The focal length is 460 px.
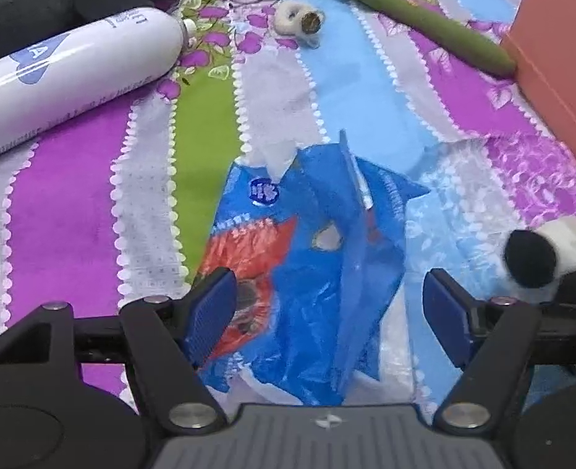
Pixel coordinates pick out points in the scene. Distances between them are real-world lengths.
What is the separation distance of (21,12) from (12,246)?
180 mm

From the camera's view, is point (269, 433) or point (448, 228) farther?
point (448, 228)

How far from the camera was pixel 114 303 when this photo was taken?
0.22m

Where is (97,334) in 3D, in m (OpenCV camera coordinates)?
(-0.041, 0.022, 0.093)

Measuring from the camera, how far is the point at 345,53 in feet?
1.26

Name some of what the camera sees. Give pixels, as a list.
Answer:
- blue bag [320,265]

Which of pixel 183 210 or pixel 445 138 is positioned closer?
pixel 183 210

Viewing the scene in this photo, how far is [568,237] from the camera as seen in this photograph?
8.30 inches

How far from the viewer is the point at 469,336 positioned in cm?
10.1

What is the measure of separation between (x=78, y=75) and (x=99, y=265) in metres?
0.14

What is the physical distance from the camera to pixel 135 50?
0.30 meters

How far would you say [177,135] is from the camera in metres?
0.30

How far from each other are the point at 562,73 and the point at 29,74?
1.369 feet

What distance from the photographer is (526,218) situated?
0.29 metres

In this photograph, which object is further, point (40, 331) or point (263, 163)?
point (263, 163)

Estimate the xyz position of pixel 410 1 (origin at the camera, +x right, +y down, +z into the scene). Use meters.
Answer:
(0.124, -0.238, 0.421)

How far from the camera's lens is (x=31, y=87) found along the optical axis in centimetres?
25.5

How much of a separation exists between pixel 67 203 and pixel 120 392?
0.11 m
